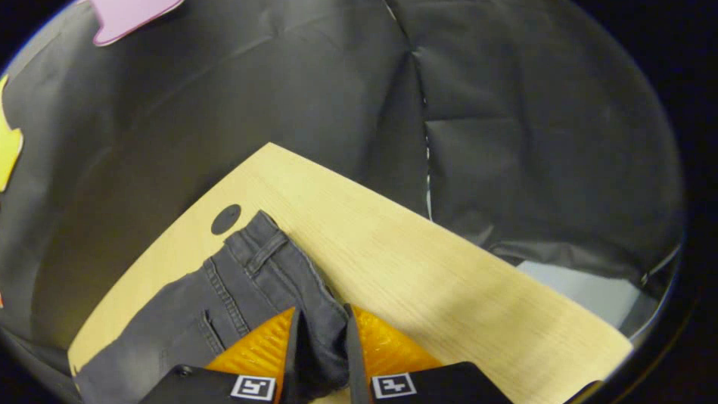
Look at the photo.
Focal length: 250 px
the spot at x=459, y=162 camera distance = 63.4 centimeters.
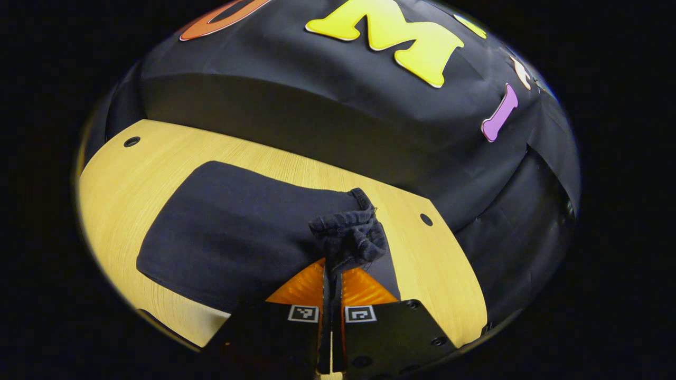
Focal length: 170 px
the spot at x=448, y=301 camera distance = 24.5 centimeters.
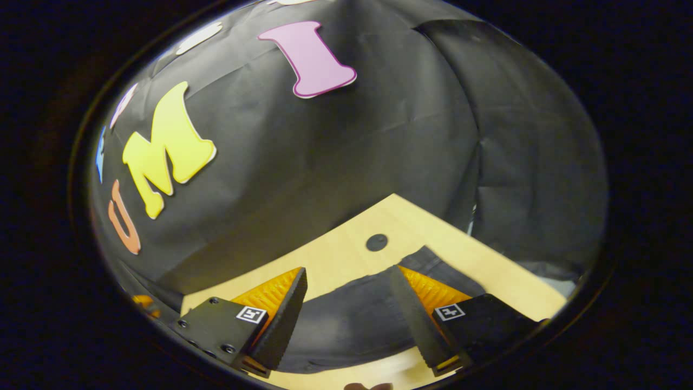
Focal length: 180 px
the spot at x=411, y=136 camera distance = 44.6 centimeters.
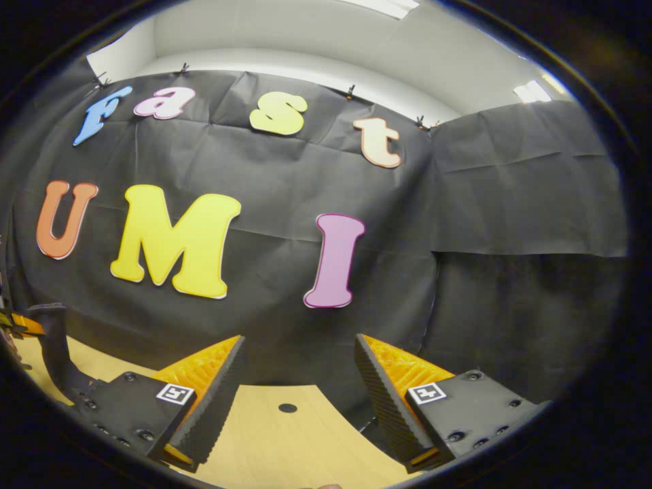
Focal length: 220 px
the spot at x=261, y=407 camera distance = 47.4 centimeters.
